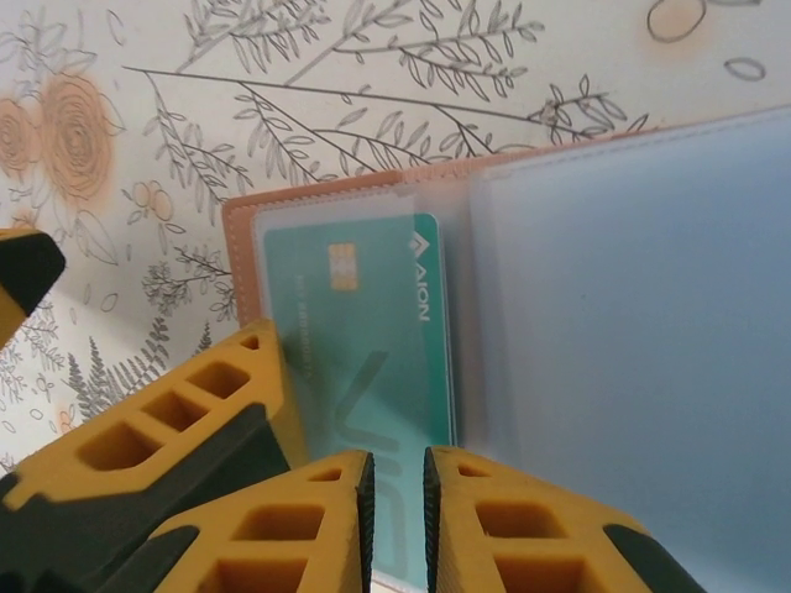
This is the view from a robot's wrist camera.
- Cropping away the half of the image with the cloudy blue-grey sleeve @ (654, 358), which half would be kept, right or left?
[A] left
[B] right
- A
- If you pull the cloudy blue-grey sleeve @ (654, 358) toward the centre of the photo, on which side of it are you, right or left?
[A] left
[B] right
- A
